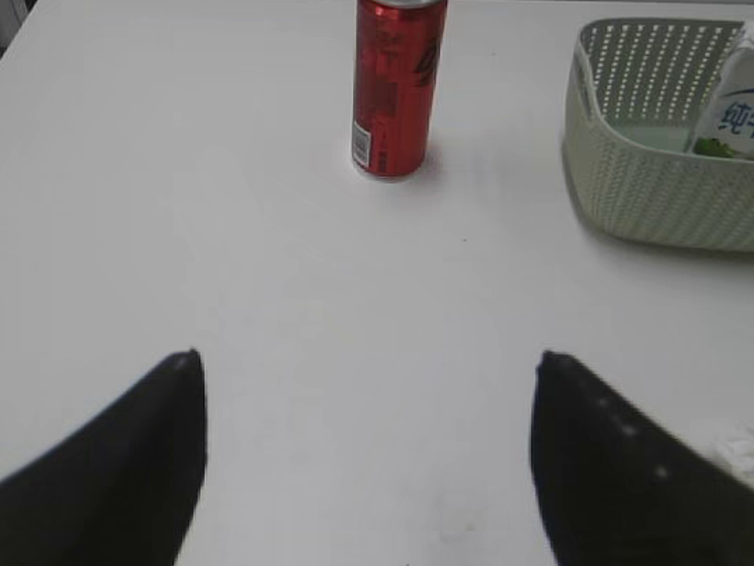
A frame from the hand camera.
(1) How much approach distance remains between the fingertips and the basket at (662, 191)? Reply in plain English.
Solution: 30.2 cm forward.
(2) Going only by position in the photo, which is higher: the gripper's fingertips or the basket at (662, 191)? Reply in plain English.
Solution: The basket at (662, 191) is higher in the photo.
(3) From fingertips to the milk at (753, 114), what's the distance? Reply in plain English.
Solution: About 44.5 cm from the milk at (753, 114).
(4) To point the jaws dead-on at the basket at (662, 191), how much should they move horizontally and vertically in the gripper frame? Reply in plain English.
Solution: It's 18.2 cm right and 5.8 cm down.
